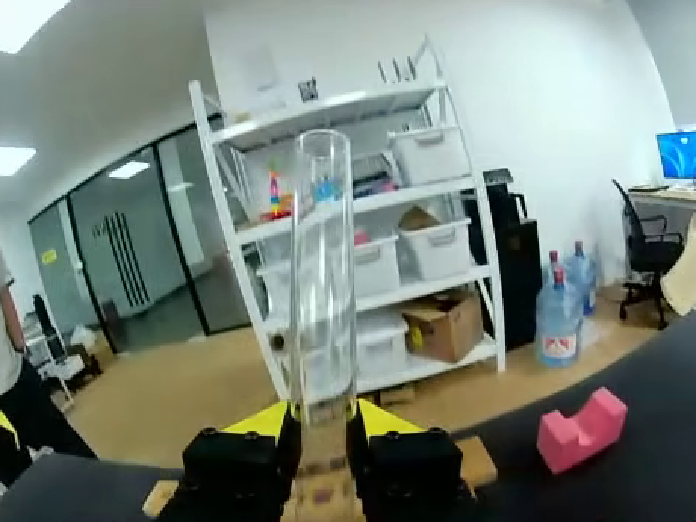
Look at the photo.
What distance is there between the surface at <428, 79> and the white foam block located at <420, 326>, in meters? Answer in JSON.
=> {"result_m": null}
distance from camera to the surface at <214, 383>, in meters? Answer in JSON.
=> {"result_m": 2.17}
